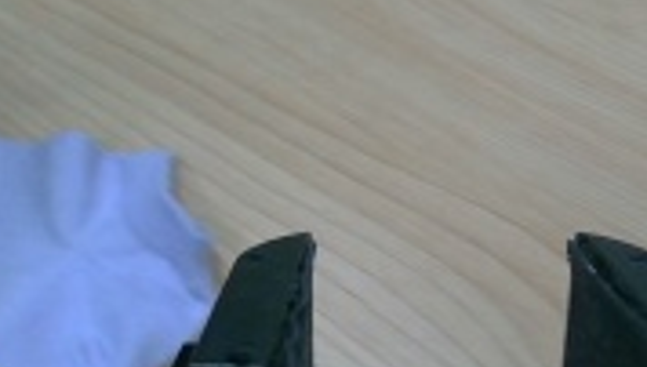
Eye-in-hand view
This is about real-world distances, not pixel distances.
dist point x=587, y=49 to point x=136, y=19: 18.0 cm.
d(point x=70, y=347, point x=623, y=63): 20.5 cm.
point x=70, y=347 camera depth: 22.0 cm.
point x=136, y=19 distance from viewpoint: 33.7 cm.
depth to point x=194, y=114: 28.9 cm.
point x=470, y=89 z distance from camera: 27.9 cm.
